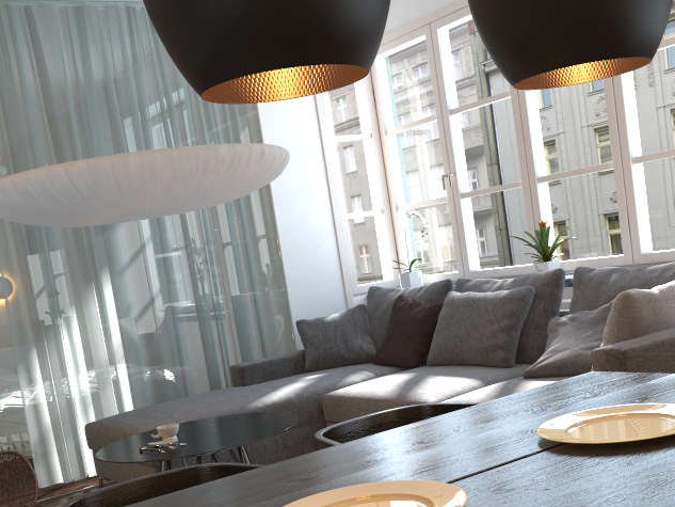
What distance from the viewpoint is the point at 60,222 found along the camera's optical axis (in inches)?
170

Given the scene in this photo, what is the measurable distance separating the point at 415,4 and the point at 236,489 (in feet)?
16.1

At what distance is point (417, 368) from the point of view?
16.9 ft

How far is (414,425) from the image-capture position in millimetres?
2334

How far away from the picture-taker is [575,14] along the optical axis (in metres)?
1.78

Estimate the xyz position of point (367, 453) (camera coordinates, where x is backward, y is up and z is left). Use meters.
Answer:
(-2.09, -0.45, -0.07)

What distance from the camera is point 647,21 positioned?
5.95ft

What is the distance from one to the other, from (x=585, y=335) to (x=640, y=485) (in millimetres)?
2742

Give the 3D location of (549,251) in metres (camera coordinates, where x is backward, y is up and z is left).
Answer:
(-5.30, 0.01, -1.19)

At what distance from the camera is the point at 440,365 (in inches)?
202

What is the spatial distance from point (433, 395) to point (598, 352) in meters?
1.12

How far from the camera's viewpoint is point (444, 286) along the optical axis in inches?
217

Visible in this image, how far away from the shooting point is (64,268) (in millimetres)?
5489

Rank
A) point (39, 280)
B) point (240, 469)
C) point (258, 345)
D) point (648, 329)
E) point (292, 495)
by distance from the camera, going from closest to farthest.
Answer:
point (292, 495)
point (240, 469)
point (648, 329)
point (39, 280)
point (258, 345)

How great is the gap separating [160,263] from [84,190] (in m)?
1.94

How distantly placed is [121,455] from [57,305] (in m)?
1.96

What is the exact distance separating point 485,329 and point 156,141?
238 cm

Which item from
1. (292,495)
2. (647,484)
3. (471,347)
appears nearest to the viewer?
(647,484)

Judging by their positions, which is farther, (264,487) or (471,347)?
(471,347)

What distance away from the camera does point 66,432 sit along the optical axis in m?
5.40

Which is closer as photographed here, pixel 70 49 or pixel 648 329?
pixel 648 329

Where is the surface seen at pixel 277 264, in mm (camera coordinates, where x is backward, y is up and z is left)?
(-6260, -74, 393)

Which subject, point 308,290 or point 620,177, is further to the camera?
point 308,290
